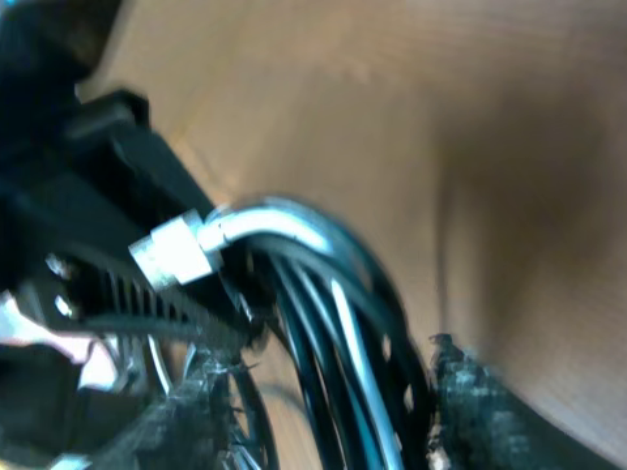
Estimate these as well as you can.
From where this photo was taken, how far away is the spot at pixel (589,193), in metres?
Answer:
Its depth is about 0.216 metres.
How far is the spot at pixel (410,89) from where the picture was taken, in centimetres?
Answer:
Somewhere near 36.5 centimetres.
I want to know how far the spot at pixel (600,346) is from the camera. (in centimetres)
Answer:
Close to 18.6 centimetres.
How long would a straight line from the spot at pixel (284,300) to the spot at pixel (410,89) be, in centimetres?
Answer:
30.8 centimetres or so.
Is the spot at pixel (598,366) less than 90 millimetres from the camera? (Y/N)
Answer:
N.
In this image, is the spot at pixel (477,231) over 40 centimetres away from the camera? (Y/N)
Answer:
N.
